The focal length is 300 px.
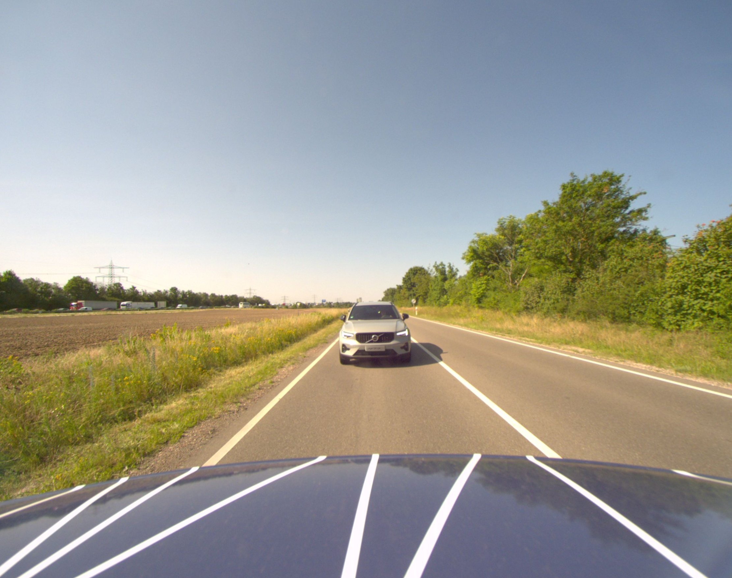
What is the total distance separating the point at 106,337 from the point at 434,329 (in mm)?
17041

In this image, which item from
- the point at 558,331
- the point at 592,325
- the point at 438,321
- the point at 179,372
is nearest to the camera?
the point at 179,372

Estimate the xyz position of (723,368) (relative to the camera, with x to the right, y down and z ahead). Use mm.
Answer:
(8073, 1793, 6403)

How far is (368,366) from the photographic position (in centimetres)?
812

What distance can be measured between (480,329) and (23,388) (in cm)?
1759

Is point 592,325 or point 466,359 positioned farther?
point 592,325

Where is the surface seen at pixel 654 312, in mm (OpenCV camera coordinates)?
(9169, 749, 9175)

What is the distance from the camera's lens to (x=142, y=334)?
52.7 feet

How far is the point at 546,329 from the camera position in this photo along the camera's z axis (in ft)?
45.9

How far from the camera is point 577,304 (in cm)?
1371

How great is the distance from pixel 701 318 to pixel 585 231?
8862 mm

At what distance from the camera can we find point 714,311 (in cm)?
784

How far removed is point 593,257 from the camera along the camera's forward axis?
541 inches

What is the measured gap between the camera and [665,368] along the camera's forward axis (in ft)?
22.3

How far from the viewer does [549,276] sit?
15.8 meters

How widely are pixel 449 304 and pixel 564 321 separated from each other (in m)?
22.0

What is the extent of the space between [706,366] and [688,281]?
3.10 meters

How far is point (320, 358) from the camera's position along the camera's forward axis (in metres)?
9.55

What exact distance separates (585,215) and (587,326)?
5.99 meters

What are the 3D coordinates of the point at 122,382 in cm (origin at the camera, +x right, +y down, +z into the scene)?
(-431, 167, 542)

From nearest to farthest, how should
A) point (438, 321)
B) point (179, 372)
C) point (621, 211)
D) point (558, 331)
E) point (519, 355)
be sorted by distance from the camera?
point (179, 372)
point (519, 355)
point (558, 331)
point (621, 211)
point (438, 321)

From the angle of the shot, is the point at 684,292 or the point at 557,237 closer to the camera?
the point at 684,292

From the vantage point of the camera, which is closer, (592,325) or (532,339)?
(592,325)
